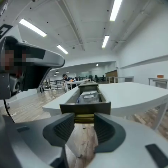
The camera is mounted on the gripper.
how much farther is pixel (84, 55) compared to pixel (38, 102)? 239 centimeters.
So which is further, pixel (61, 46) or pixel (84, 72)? Pixel (84, 72).
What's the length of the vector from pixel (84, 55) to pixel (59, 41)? 234 centimeters.
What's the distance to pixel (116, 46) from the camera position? 330 centimeters.
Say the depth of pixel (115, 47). 346 centimeters.
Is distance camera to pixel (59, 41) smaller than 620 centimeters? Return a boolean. True
